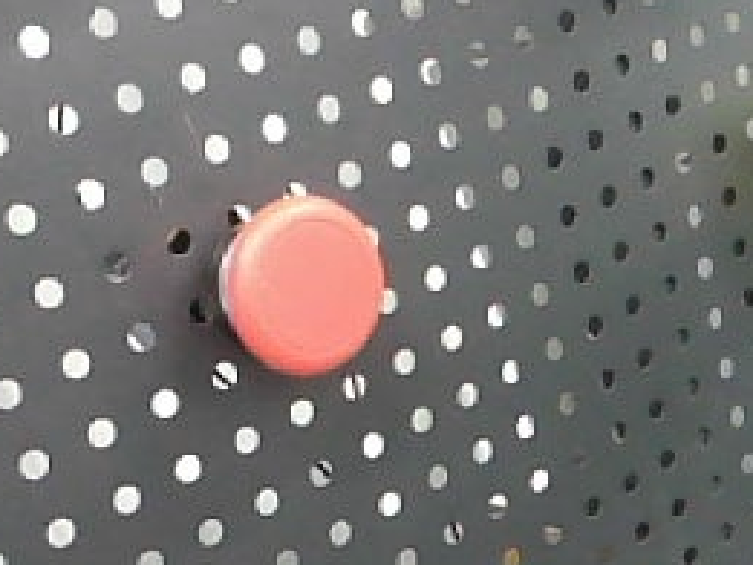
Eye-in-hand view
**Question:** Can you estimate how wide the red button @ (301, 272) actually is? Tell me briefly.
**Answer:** 1.5 inches or so.

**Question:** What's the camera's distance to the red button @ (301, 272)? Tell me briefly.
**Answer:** It's about 11.9 inches away.

